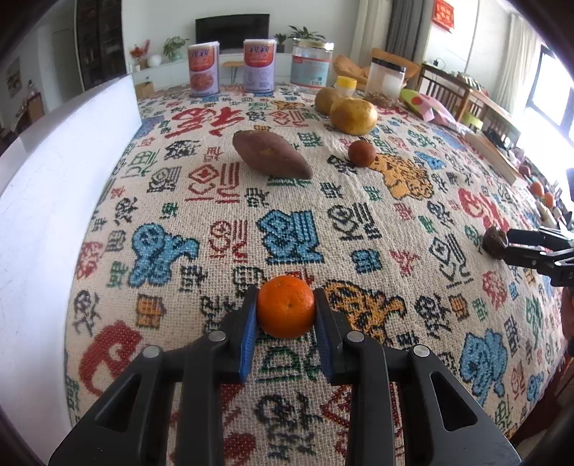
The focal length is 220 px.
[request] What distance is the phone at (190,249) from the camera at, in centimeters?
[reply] not found
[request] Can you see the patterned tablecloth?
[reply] yep
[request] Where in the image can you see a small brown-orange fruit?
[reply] (361,153)
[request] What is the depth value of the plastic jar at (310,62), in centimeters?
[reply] 33.0 centimeters
